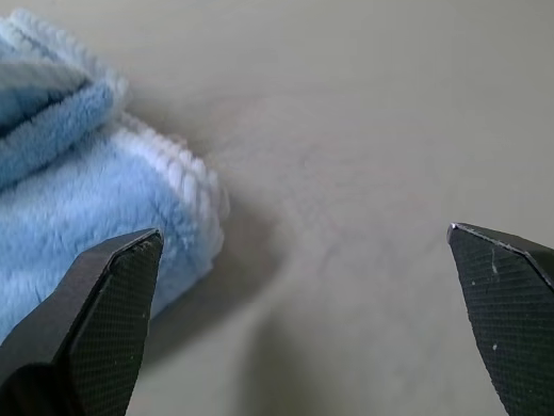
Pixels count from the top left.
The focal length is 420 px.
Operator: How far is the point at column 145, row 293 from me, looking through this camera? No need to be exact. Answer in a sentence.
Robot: The camera is separated from the point at column 145, row 293 by 92 mm.
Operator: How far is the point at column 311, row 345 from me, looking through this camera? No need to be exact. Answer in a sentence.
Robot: The distance from the camera to the point at column 311, row 345 comes out to 112 mm.
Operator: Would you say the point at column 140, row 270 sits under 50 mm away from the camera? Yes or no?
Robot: No.
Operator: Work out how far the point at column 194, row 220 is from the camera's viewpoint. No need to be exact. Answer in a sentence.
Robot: Along the camera's viewing axis, the point at column 194, row 220 is 98 mm out.
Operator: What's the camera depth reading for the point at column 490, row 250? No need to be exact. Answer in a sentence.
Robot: From the viewpoint of this photo, the point at column 490, row 250 is 80 mm away.
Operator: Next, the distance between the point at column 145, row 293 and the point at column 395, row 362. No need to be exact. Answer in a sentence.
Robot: Taking depth into account, the point at column 145, row 293 and the point at column 395, row 362 are 65 mm apart.
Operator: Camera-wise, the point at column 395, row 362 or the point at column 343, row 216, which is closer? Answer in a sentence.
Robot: Weighing the point at column 395, row 362 against the point at column 343, row 216 for camera distance, the nearer is the point at column 395, row 362.
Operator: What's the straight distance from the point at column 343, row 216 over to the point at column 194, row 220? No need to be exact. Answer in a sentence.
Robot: The distance from the point at column 343, row 216 to the point at column 194, row 220 is 58 mm.
